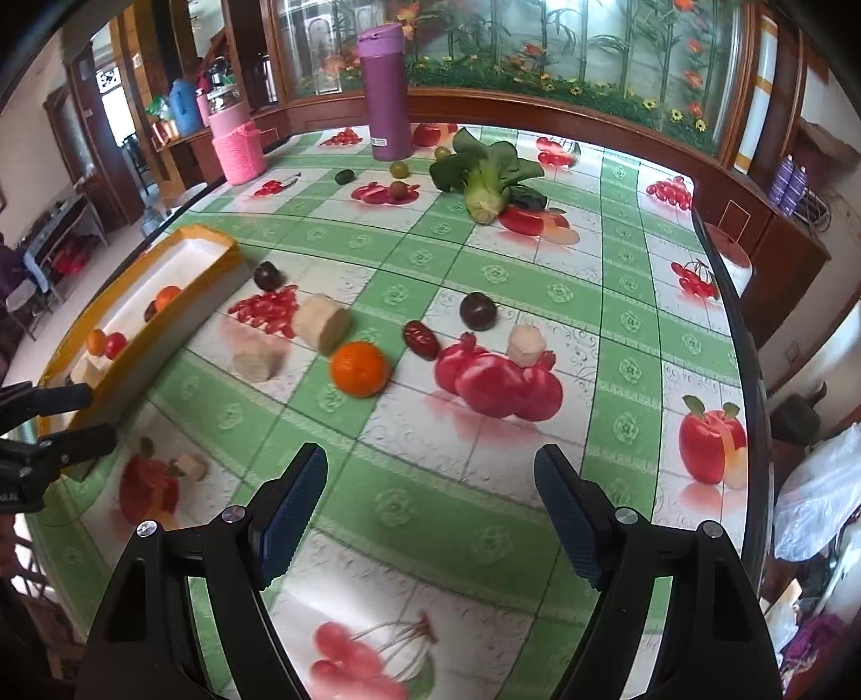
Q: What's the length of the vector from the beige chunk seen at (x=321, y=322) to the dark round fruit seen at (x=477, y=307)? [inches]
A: 4.2 inches or so.
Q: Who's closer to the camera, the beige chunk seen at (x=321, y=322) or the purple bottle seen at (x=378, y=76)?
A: the beige chunk
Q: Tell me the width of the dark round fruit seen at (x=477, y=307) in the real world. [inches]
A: The dark round fruit seen at (x=477, y=307): about 1.1 inches.
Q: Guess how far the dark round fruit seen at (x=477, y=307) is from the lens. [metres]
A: 0.228 metres from the camera.
